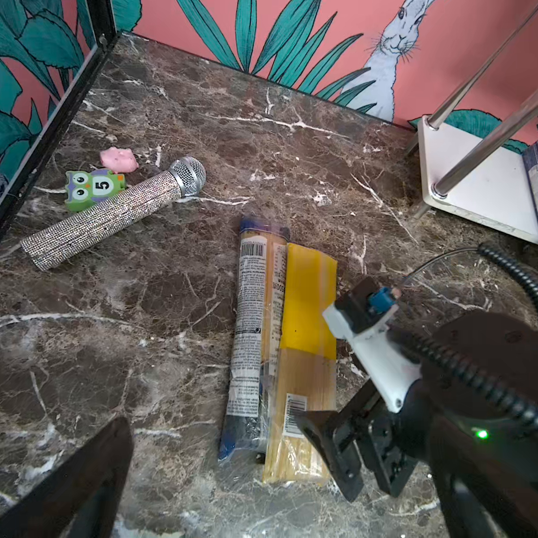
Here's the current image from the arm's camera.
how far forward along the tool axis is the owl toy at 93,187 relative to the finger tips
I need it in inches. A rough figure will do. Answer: Roughly 13 in
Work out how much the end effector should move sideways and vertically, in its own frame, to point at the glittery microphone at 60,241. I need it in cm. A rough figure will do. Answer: Left by 24 cm / down by 5 cm
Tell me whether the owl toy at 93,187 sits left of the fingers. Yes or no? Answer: Yes
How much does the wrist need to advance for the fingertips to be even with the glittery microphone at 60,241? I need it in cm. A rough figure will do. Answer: Roughly 25 cm
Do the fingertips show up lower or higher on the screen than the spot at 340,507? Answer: Higher
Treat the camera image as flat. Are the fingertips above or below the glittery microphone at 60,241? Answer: Below
